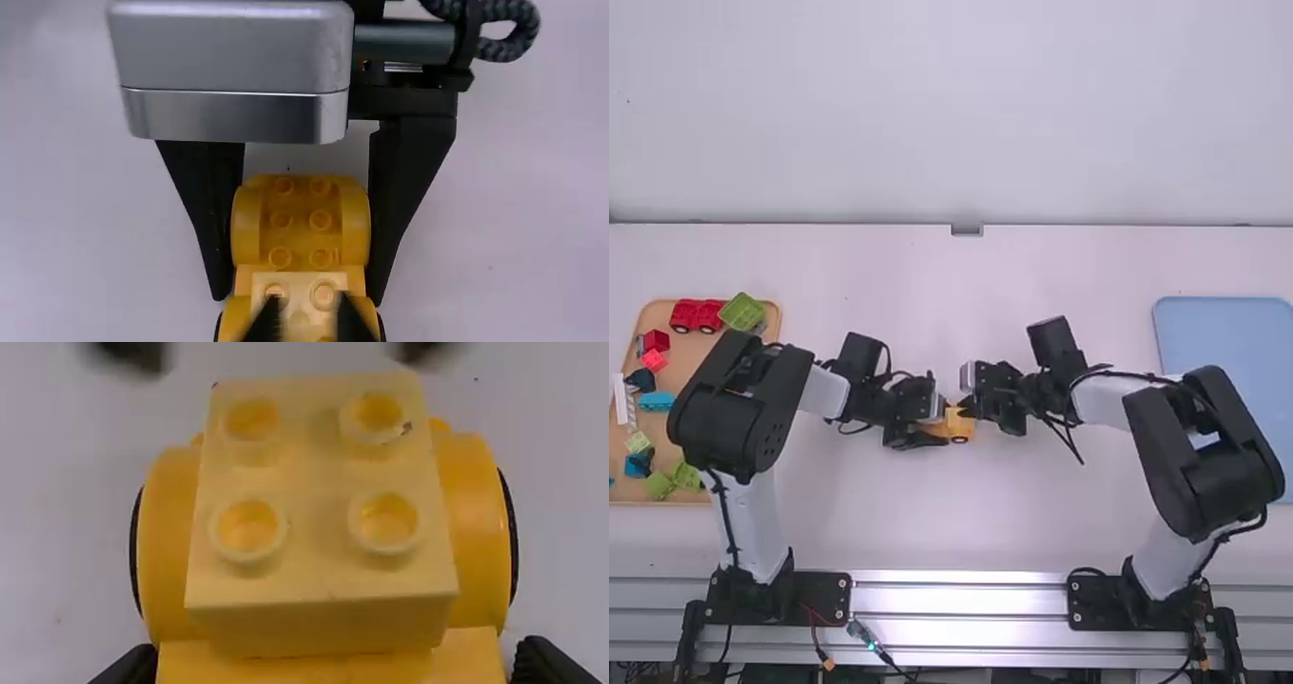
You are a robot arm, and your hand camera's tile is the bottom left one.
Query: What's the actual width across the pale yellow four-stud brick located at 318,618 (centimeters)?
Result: 3.0 centimeters.
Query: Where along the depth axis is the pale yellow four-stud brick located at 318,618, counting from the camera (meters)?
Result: 0.068 meters.
